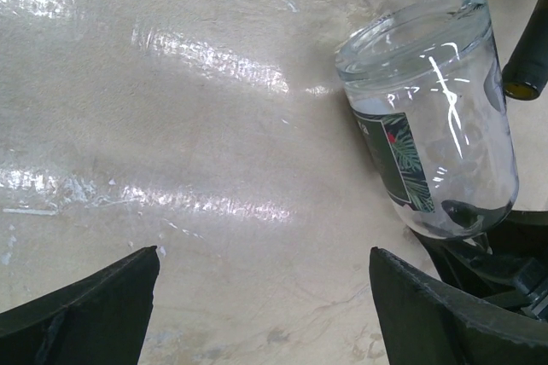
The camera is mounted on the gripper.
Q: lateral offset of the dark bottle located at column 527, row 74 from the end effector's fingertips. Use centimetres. Right 17.9 centimetres
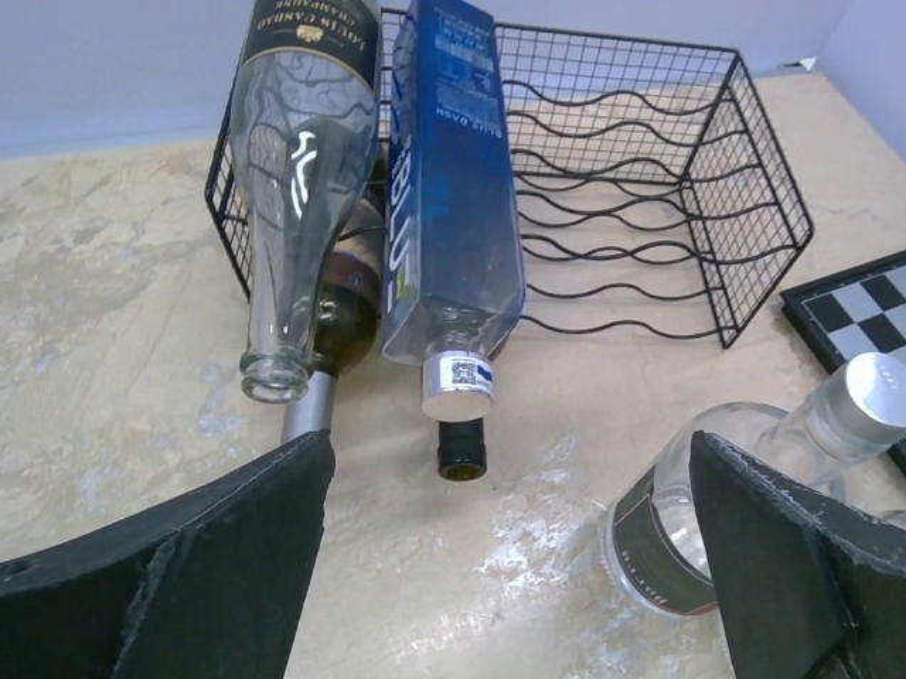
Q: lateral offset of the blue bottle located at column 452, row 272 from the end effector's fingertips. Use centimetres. Left 3.5 centimetres
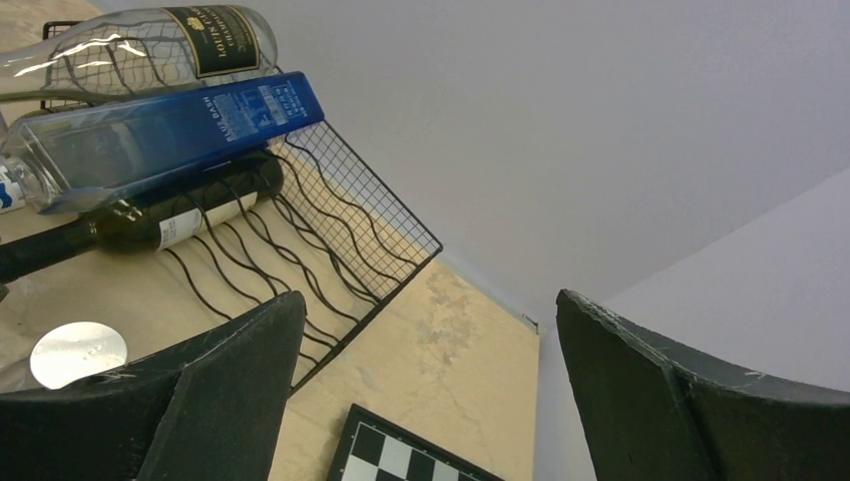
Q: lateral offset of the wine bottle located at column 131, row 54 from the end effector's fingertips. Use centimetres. Left 25.2 centimetres
